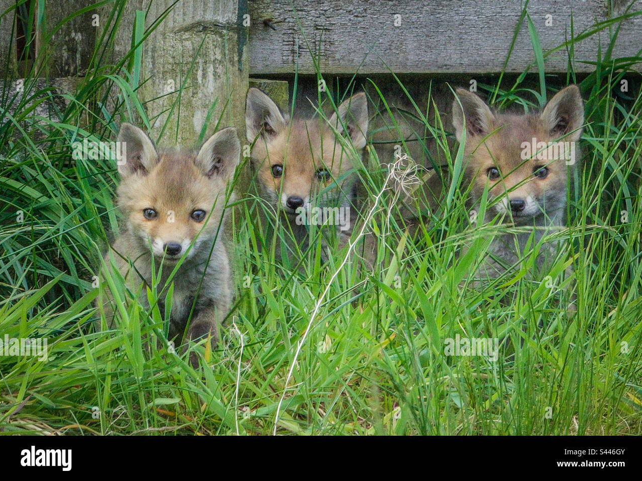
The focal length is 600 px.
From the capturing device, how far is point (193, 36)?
8.25 feet

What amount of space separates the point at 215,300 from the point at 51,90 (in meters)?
1.17

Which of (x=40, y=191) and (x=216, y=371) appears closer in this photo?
(x=216, y=371)

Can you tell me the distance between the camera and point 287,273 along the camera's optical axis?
226 cm

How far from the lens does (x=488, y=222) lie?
7.66 feet

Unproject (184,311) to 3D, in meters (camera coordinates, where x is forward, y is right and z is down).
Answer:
(2.20, -0.51, 0.26)

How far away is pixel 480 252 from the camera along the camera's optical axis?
2.03 m

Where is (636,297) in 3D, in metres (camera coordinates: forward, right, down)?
(2.17, 1.15, 0.21)

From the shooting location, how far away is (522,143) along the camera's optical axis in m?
2.49

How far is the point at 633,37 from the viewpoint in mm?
2615

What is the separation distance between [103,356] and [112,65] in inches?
51.4

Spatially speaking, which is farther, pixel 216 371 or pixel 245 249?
pixel 245 249

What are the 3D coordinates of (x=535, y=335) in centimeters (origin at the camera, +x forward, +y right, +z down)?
(190, 69, 31)

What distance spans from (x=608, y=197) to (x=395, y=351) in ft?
4.19

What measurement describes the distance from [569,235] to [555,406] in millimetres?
603

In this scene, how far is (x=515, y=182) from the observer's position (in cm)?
249

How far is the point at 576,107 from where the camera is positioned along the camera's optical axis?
7.95 feet

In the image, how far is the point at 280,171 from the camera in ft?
8.63

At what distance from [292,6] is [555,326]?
169 cm

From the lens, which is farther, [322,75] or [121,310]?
[322,75]
